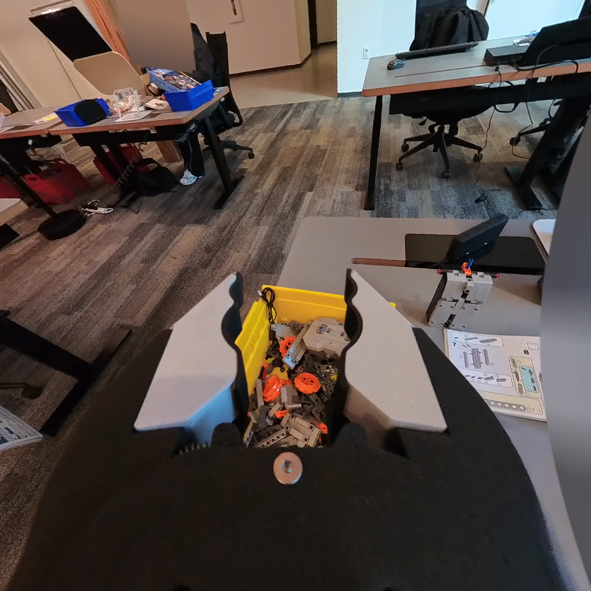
<question>The point at (509, 229) is further than the point at (398, 377) by how much, in metres?</question>
<answer>0.49 m</answer>
<question>Depth to the point at (582, 102), please. (in metres)</question>
<answer>1.35 m</answer>
<question>Of the two, the point at (518, 386) and the point at (457, 42), which is closest to the camera?</question>
<answer>the point at (518, 386)</answer>
